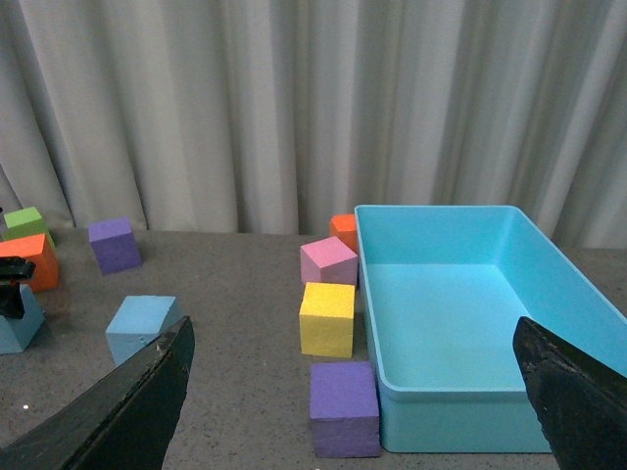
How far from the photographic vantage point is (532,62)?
1.814 ft

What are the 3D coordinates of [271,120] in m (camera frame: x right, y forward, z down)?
(-0.066, 0.609, -0.186)

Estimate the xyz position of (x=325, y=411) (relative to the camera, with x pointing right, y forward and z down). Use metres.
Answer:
(0.010, 0.331, 0.147)

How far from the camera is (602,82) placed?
22.08 inches

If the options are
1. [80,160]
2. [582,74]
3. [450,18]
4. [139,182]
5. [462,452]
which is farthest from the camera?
[139,182]

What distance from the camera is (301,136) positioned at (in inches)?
26.07

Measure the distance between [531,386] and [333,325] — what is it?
0.346 meters

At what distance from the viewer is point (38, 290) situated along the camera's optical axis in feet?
1.870

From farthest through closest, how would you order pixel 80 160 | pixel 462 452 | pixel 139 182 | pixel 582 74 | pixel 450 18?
pixel 139 182 > pixel 80 160 > pixel 582 74 > pixel 450 18 > pixel 462 452

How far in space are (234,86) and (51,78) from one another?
0.267m

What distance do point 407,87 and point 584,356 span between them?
24.02 inches

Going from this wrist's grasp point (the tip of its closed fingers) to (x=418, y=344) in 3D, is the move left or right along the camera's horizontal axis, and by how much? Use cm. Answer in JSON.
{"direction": "right", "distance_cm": 11.9}

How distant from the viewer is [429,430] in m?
0.330

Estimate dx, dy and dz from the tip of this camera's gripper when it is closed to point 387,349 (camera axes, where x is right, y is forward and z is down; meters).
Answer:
(0.080, 0.366, 0.109)

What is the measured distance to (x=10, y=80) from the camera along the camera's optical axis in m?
0.598

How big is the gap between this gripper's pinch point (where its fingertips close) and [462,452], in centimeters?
33.4

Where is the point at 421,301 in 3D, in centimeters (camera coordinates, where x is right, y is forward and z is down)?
(15.0, 54.2, 8.5)

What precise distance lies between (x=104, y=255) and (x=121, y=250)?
0.025m

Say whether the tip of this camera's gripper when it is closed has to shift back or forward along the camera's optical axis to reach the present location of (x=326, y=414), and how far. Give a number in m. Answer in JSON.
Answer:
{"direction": "forward", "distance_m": 0.228}

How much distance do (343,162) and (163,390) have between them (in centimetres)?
60.1

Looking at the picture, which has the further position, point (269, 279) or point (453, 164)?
point (453, 164)

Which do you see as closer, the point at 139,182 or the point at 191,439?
the point at 191,439

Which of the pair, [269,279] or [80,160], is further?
[80,160]

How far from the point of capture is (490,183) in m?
0.667

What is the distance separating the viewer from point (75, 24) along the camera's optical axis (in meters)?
0.544

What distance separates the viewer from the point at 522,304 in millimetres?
534

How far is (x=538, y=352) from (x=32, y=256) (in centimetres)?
63.9
